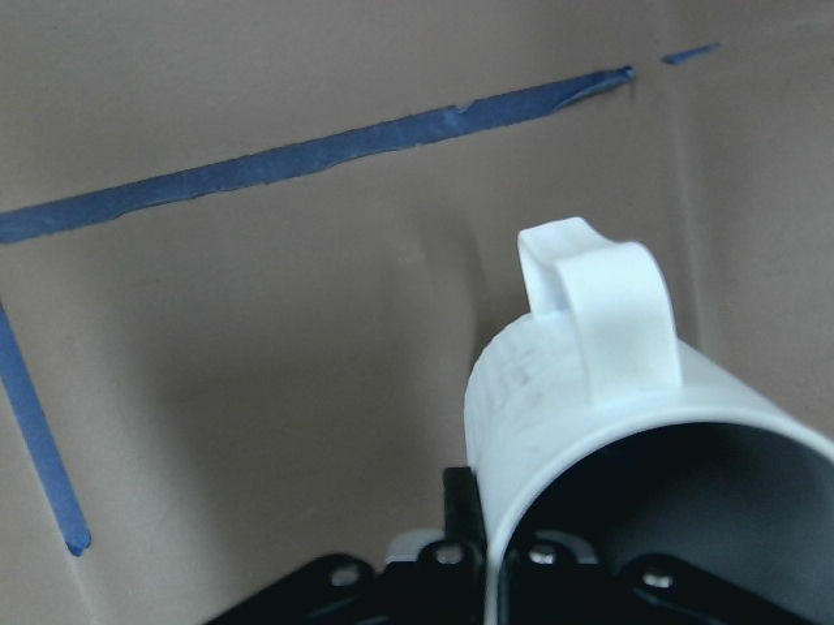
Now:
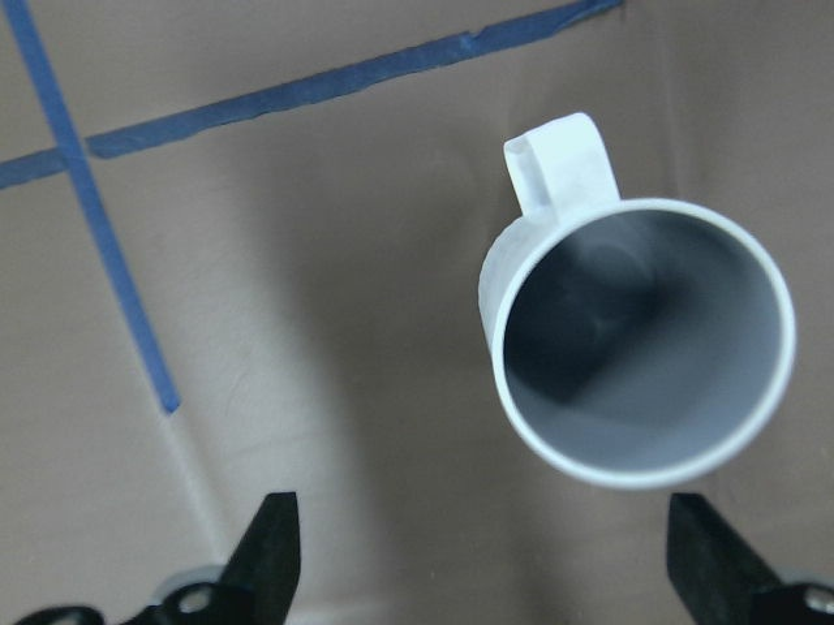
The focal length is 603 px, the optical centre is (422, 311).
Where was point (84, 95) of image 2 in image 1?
out of view
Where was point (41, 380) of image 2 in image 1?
out of view
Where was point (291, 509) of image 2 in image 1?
on the gripper
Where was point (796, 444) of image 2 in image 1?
out of view
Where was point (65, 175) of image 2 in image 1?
out of view
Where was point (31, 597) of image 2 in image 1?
out of view
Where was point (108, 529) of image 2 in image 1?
out of view
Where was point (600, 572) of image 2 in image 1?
out of view
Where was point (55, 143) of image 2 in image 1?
out of view
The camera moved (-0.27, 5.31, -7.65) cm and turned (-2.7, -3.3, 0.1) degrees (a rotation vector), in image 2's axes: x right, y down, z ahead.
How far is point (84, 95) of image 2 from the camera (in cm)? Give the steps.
In image 1: out of view, so can't triangulate
Depth by eye ≈ 26.2 cm
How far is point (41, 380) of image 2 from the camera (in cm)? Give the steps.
In image 1: out of view, so can't triangulate
Depth by eye ≈ 29.6 cm
